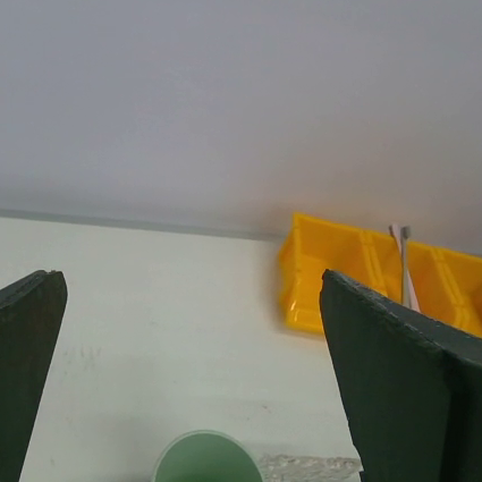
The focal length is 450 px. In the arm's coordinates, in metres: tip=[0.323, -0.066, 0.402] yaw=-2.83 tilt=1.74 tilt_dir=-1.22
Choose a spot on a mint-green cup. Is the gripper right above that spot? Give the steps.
Mint-green cup: pixel (204, 462)
Spot straight below the gripper: below the image
Error right in the image ≈ 0.069 m
Error up in the image ≈ 0.050 m
Image right, in the arm's axes = (cos(yaw), sin(yaw)) = (cos(-2.83), sin(-2.83)) = (-0.952, -0.307)
Image up, in the arm's axes = (-sin(yaw), cos(yaw)) = (0.307, -0.952)
Move = error right * image right + error up * image up = 0.069 * (-0.952, -0.307) + 0.050 * (0.307, -0.952) = (-0.050, -0.069) m
Goal = tip + move = (0.323, -0.066) + (-0.050, -0.069) = (0.273, -0.135) m
Length of the move = sqrt((-0.050)^2 + (-0.069)^2) = 0.085 m
Lined up (within 0.02 m)? 0.085 >= 0.02, so no
